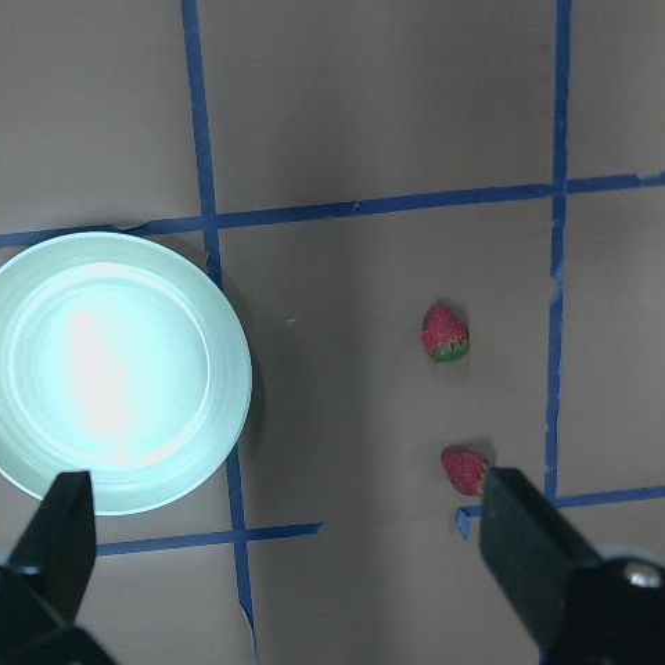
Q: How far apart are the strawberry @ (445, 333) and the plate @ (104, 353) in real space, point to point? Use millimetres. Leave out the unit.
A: 235
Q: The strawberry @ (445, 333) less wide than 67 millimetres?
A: yep
